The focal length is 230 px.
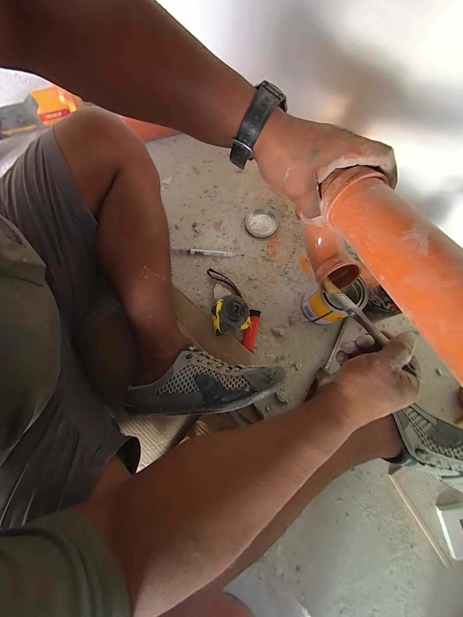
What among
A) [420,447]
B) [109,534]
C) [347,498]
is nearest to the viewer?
[109,534]

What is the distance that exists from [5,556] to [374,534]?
0.506m

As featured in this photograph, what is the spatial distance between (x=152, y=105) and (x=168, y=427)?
46.0 centimetres

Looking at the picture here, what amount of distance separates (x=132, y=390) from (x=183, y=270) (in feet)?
0.841

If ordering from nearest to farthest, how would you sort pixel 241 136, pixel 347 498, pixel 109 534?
pixel 109 534
pixel 241 136
pixel 347 498

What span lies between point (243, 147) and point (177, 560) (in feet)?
1.170

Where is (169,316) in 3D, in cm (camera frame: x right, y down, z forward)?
(-10.9, 1.4, 41.6)

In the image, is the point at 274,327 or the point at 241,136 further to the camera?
the point at 274,327

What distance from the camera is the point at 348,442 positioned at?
0.361m

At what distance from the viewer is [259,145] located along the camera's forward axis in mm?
231

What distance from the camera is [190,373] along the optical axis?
376 millimetres

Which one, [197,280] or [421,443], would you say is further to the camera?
[197,280]

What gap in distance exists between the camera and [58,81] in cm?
22.5

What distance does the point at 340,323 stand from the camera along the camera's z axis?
0.481 m

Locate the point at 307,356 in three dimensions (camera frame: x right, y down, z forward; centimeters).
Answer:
(15.3, 9.5, 47.1)

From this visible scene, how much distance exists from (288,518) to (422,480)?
10.64 inches

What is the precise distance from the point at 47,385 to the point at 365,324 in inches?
15.79

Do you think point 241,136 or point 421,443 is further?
point 421,443

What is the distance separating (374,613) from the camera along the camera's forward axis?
365 mm

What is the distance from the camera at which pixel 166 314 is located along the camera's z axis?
0.412 m

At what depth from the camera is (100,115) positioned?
336 millimetres

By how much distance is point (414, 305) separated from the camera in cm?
17.4

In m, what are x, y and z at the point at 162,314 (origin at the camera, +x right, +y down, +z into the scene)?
(-0.120, 0.011, 0.407)
